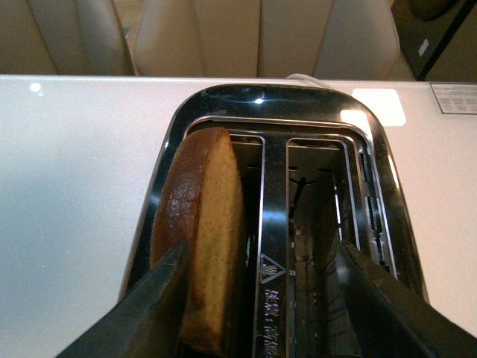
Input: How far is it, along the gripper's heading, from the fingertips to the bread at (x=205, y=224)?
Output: It's 24 millimeters.
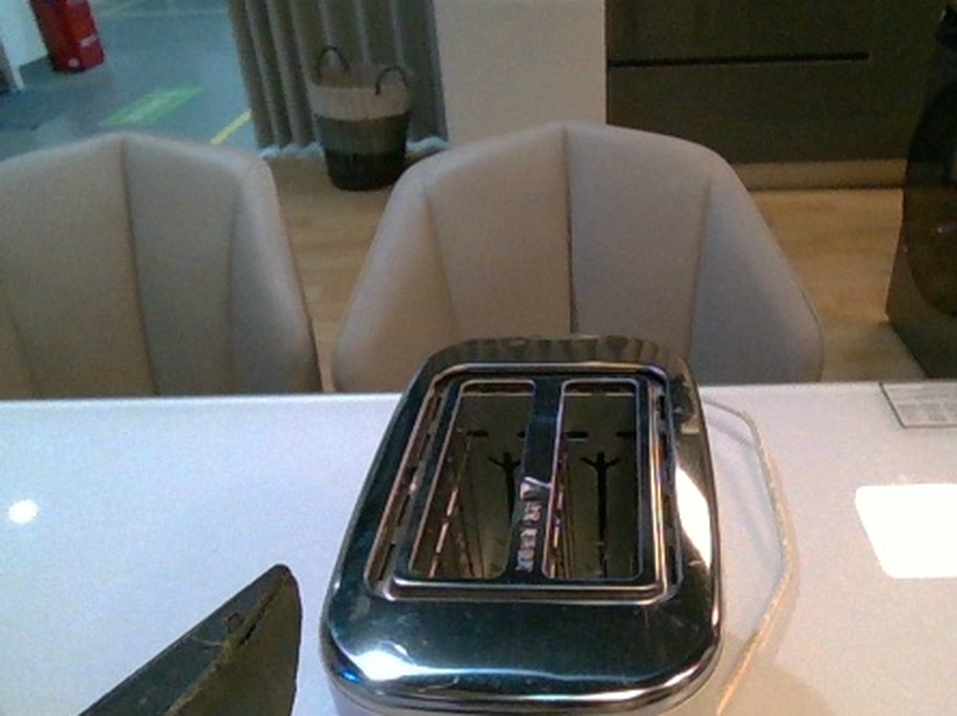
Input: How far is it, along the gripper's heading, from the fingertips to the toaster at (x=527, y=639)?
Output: It's 140 millimeters.
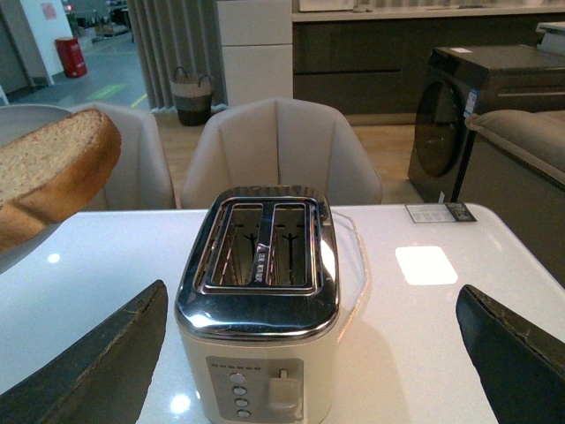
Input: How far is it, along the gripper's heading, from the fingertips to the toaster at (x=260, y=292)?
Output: It's 160 millimeters.
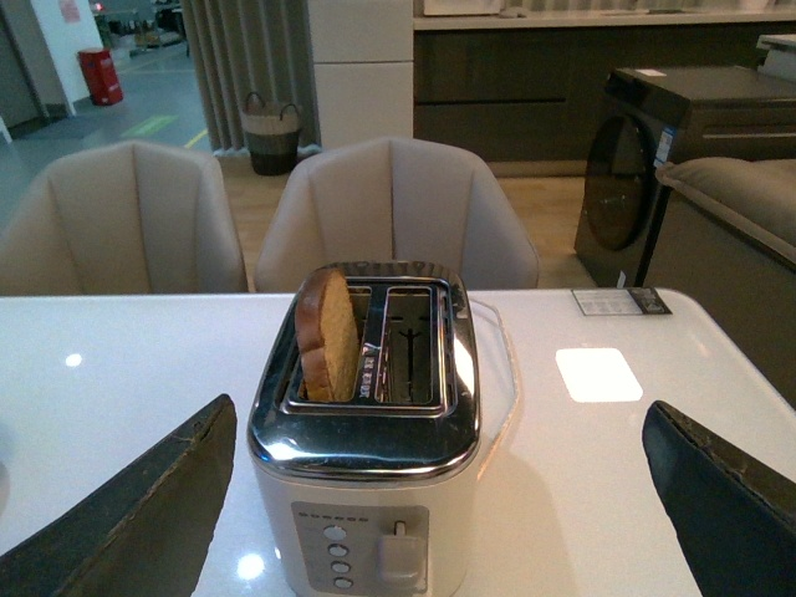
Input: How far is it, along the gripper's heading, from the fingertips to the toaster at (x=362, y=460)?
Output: It's 124 millimeters.
